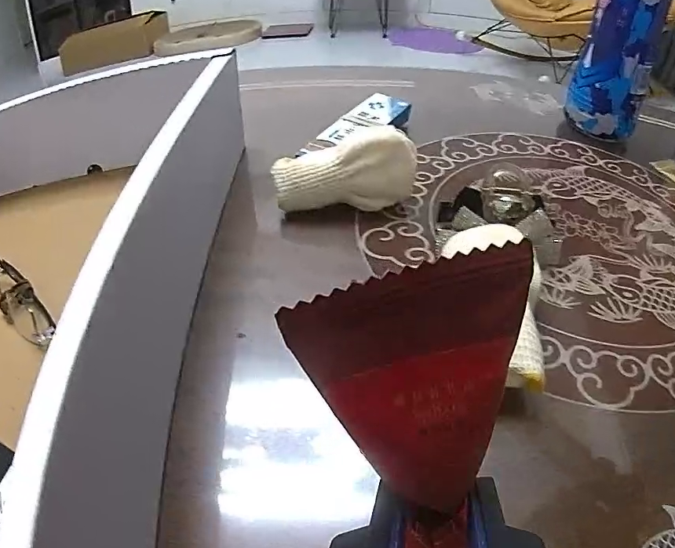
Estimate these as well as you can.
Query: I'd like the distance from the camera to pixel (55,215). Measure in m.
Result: I'd estimate 0.403 m.
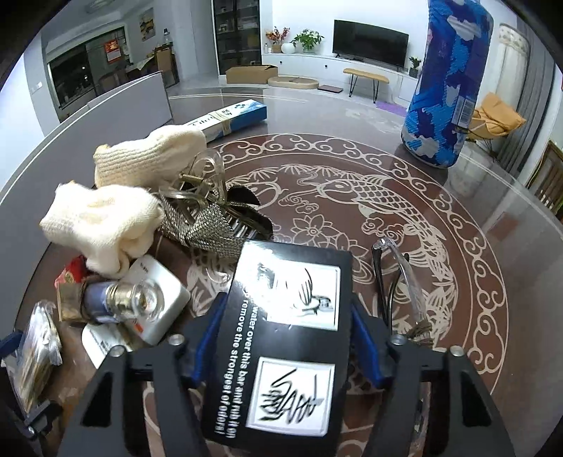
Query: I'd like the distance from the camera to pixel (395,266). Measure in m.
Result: I'd estimate 0.156 m.
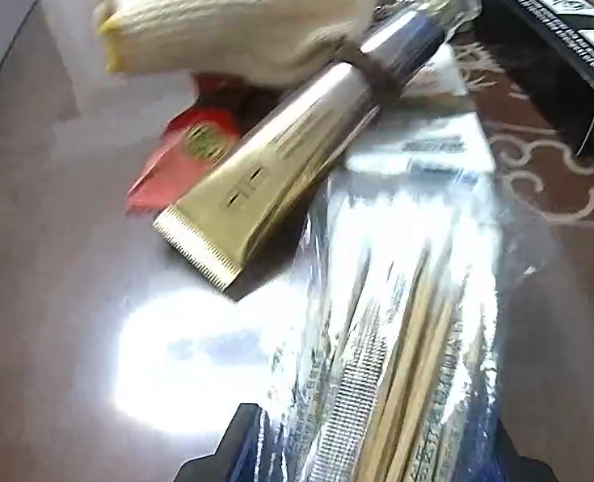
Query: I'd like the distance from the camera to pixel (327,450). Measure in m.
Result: I'd estimate 0.096 m.
